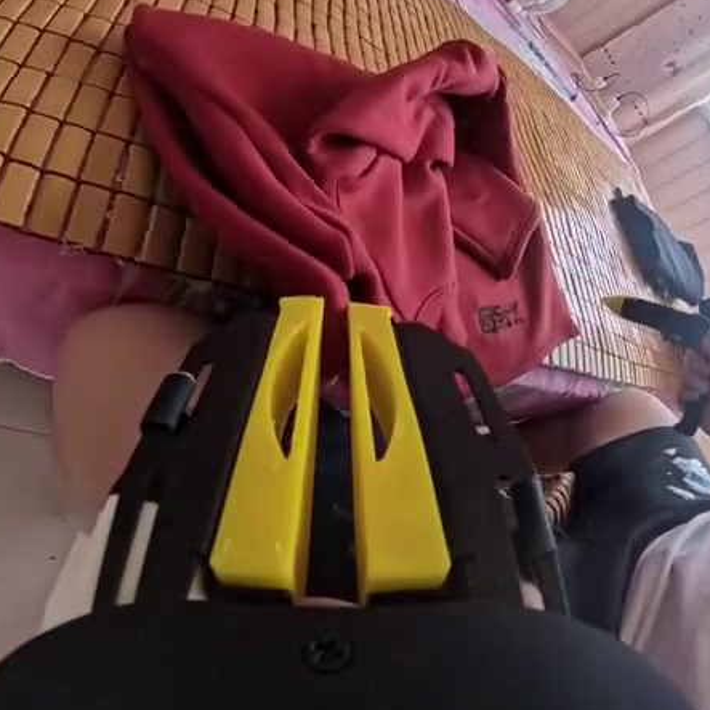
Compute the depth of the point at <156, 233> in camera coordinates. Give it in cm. 26.1 centimetres
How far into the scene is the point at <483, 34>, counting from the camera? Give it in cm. 82.7 centimetres
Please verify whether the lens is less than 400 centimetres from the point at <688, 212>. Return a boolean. True
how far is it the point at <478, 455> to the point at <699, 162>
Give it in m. 2.366 metres
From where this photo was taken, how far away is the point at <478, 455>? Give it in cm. 8.2 centimetres
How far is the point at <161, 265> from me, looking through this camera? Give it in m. 0.261 metres
